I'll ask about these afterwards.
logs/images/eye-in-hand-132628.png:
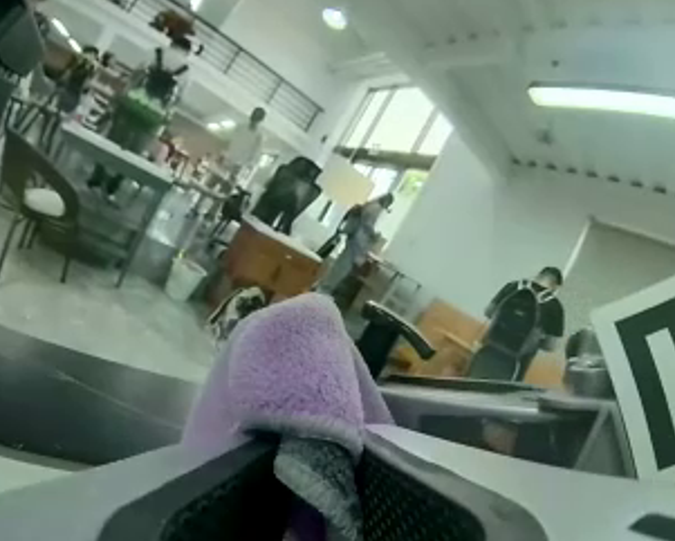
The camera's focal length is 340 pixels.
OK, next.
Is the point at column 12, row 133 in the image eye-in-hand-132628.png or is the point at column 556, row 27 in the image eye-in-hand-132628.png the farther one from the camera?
point at column 556, row 27 in the image eye-in-hand-132628.png
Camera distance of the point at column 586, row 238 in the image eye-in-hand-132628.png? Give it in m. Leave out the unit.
3.3
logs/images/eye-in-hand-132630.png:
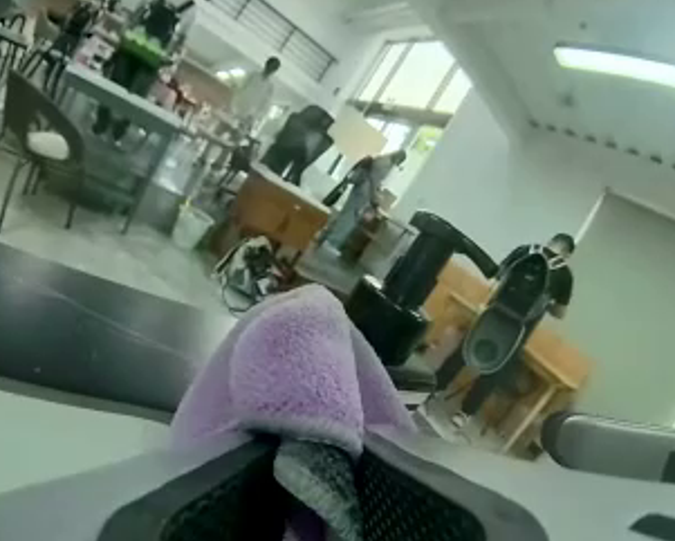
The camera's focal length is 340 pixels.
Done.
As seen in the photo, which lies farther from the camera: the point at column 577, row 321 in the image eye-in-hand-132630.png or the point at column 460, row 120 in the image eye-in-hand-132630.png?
point at column 460, row 120 in the image eye-in-hand-132630.png
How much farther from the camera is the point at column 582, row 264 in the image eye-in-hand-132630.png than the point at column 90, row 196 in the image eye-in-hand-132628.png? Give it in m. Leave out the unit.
1.3
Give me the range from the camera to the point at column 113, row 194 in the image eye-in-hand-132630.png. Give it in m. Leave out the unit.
1.9
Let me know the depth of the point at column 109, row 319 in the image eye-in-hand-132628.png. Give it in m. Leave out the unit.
1.5
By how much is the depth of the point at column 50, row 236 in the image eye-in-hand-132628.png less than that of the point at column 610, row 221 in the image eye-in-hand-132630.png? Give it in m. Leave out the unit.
1.3
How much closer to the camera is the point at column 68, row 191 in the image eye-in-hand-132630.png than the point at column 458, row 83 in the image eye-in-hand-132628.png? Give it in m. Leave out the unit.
1.3
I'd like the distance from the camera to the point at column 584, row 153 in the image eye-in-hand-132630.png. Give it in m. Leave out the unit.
3.3
